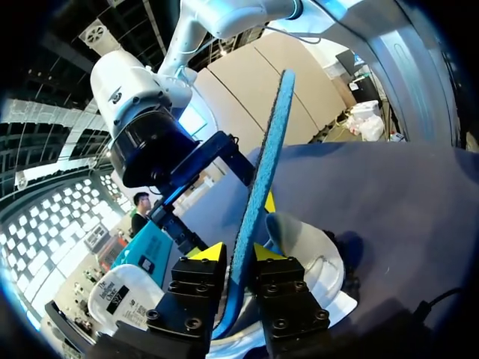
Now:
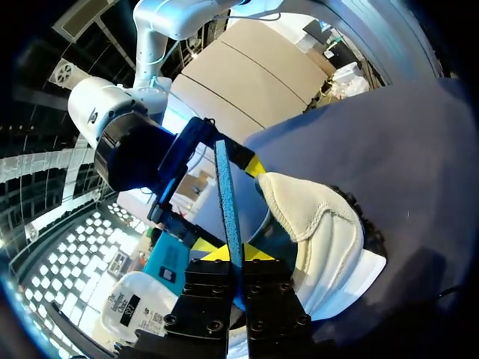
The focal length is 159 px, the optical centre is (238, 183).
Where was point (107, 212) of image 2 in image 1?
[98, 182]
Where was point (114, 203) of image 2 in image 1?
[107, 176]
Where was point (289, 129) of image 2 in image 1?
[298, 155]
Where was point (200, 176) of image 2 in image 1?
hidden
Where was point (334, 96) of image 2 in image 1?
[347, 129]
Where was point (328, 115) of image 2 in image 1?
[340, 153]
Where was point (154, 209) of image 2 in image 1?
[157, 209]
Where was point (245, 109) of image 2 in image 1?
[259, 119]
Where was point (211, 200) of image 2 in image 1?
[205, 201]
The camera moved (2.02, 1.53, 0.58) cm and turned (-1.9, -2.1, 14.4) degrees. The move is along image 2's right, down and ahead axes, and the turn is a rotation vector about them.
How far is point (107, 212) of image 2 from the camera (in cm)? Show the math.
Match in image 1: (98, 182)
Lens distortion: too large to triangulate
Estimated depth ≈ 425.0 cm
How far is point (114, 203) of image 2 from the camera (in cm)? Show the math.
Match in image 1: (107, 176)
Lens distortion: too large to triangulate
Estimated depth ≈ 462.2 cm
